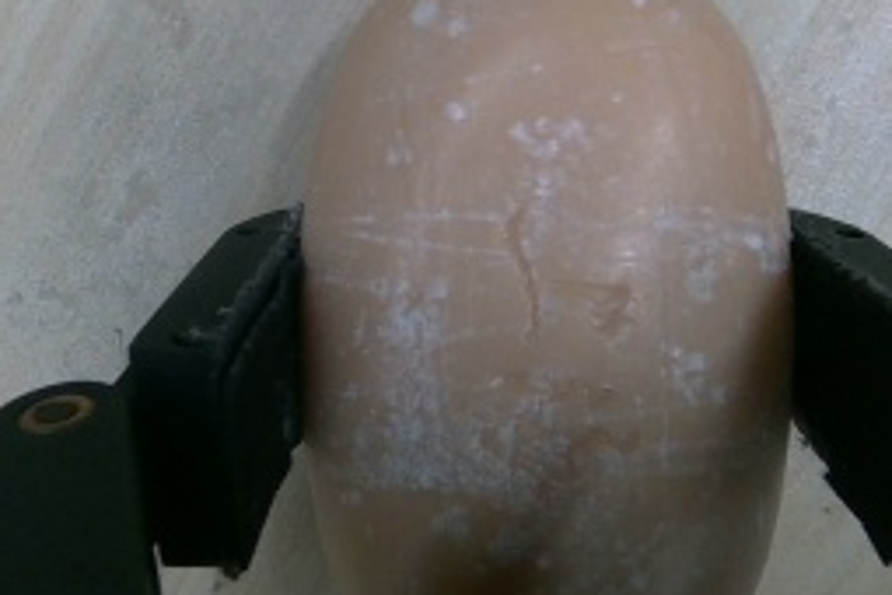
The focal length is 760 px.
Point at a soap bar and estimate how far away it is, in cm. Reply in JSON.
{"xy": [547, 292], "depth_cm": 6.8}
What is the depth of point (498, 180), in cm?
6.8
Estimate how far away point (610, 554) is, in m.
0.069
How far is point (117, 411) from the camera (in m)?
0.065
